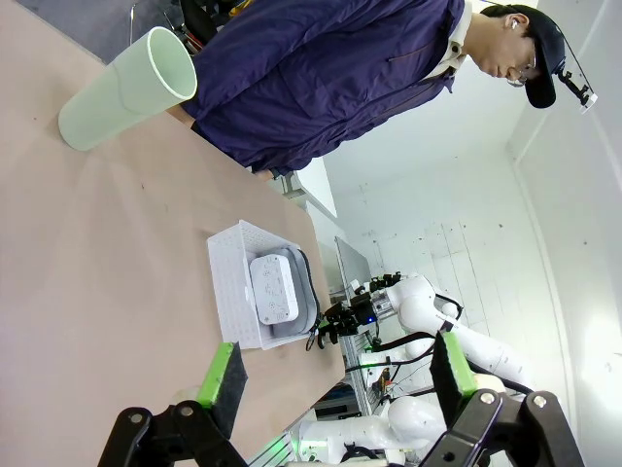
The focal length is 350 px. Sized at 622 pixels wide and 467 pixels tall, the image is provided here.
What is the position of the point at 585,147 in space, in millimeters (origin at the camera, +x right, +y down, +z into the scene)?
(1995, -665, 1945)

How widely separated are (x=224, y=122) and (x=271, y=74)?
5.86 inches

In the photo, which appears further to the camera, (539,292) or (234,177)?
(539,292)

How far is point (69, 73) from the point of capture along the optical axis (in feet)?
1.121

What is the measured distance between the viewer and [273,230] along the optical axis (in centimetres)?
90.1

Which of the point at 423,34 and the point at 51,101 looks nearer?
the point at 51,101

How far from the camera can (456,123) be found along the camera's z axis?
110.92 inches

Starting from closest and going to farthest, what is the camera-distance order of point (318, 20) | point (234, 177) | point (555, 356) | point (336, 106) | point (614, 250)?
point (318, 20) → point (336, 106) → point (234, 177) → point (614, 250) → point (555, 356)

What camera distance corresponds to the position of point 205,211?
61.1 centimetres

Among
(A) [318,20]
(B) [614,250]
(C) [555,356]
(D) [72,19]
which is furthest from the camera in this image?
(C) [555,356]

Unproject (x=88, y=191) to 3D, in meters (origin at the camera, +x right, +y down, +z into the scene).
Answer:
(-0.263, -0.056, 0.357)

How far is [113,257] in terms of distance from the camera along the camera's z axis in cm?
37.5

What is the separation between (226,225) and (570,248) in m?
3.017

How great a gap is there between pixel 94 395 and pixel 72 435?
0.176 ft

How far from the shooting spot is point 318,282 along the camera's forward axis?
1152 millimetres

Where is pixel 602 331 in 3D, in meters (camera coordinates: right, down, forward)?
(2.359, 0.749, 2.082)

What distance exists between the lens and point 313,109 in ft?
2.225

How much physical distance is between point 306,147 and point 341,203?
9.837ft

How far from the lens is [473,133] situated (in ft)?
9.806

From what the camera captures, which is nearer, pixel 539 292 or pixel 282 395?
pixel 282 395

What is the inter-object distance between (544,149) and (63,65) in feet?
10.829

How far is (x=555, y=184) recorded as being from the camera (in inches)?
99.63

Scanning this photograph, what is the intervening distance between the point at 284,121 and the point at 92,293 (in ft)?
1.707
